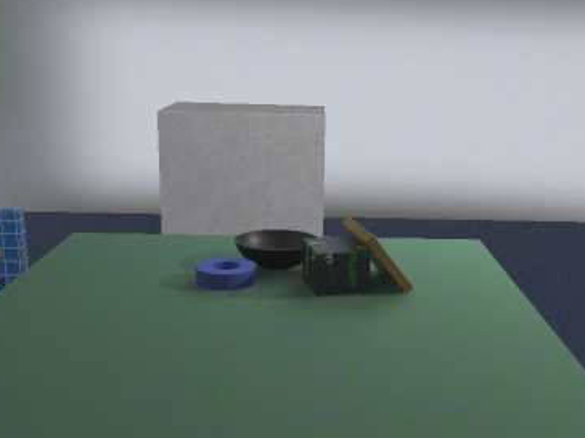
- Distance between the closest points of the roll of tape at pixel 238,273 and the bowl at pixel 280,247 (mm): 9
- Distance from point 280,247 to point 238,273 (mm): 146
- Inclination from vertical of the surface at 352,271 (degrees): 0
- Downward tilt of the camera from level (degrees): 13
